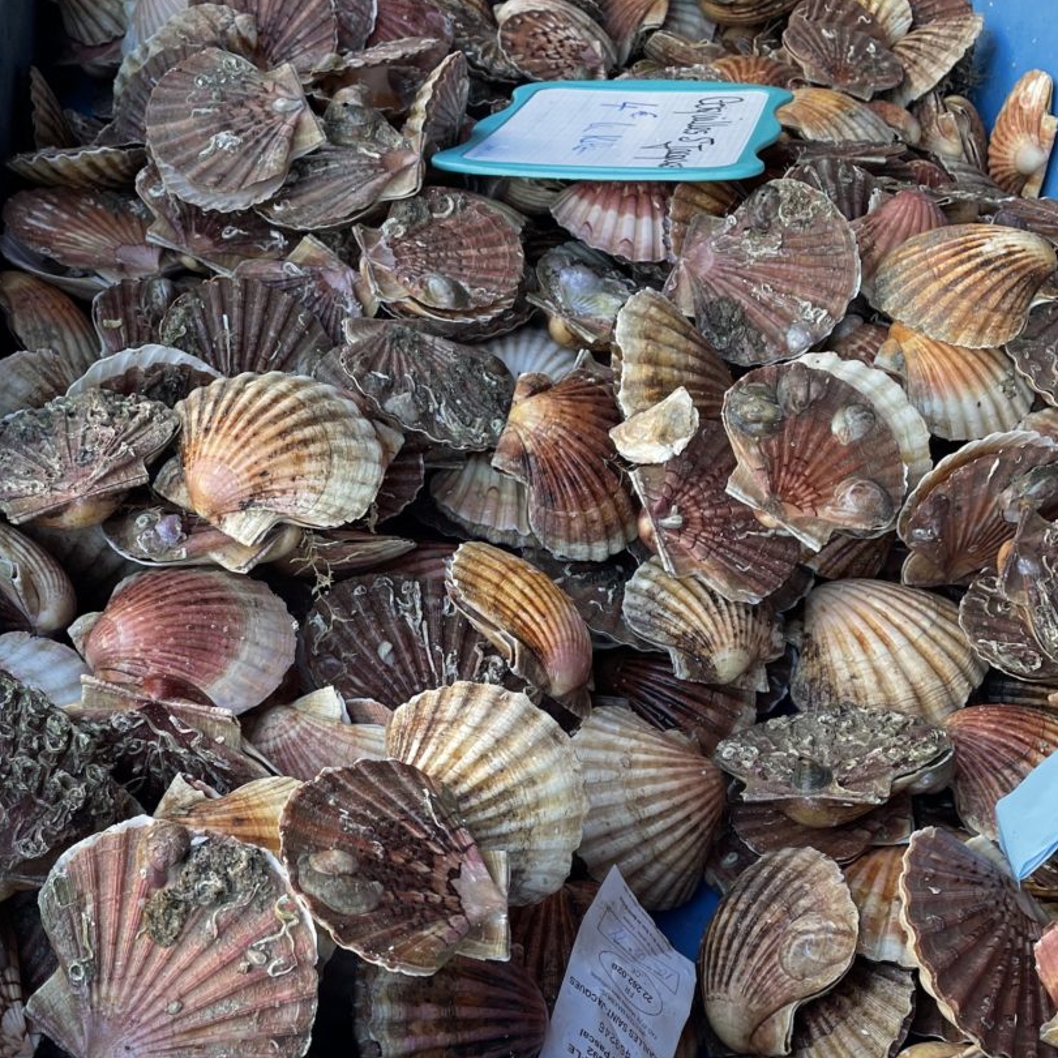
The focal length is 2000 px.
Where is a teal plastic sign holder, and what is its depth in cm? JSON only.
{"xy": [626, 131], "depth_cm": 108.3}
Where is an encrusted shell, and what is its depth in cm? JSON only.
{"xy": [176, 959], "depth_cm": 75.5}
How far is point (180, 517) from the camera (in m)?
0.91
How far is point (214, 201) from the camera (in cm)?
102.2
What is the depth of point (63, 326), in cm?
103.4
